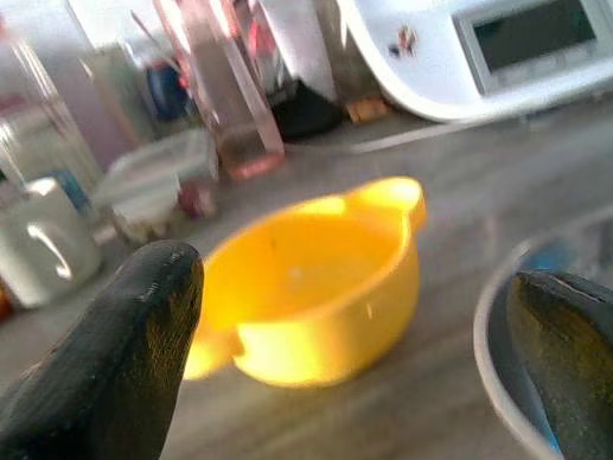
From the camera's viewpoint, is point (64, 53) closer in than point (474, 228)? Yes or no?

no

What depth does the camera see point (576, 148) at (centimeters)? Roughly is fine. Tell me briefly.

34 centimetres, roughly.

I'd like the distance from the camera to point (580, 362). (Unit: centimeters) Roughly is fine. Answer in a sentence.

Point (580, 362) sits about 7 centimetres away.

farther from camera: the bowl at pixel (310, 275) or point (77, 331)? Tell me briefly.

the bowl at pixel (310, 275)

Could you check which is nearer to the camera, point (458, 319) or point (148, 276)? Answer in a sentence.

I'd say point (148, 276).

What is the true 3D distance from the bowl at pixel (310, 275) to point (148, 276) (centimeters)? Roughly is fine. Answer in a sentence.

It's about 19 centimetres.

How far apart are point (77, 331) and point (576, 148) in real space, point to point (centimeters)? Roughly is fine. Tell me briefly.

About 36 centimetres apart.

